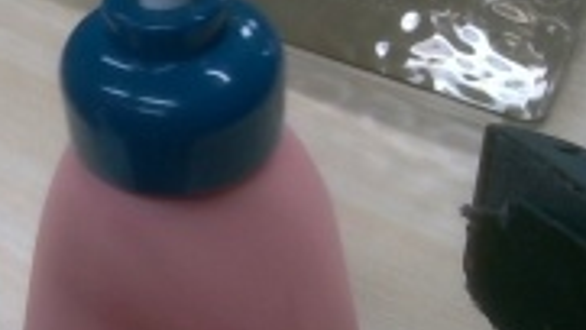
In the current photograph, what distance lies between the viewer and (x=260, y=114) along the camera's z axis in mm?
112

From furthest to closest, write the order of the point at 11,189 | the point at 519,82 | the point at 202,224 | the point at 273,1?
the point at 273,1 > the point at 519,82 > the point at 11,189 > the point at 202,224

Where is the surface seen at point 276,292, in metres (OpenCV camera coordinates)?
(-0.003, 0.022, 0.127)

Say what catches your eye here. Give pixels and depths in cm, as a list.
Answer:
- bottle [195, 273]: 11.9 cm

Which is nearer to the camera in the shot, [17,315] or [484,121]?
[17,315]

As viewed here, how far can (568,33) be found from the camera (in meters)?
0.267

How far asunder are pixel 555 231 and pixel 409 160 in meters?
0.194

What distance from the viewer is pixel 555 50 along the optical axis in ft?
0.897

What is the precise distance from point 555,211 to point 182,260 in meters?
0.057

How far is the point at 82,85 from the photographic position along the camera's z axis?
10.6cm

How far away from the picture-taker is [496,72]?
0.287 meters

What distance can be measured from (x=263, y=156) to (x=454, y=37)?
7.24 inches

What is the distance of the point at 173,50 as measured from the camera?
103 millimetres

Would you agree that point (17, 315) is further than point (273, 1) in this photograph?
No

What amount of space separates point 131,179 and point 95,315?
0.029 meters

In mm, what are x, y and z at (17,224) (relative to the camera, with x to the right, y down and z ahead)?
(-100, 22, 245)

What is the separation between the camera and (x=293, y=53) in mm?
321

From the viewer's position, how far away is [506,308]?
98mm
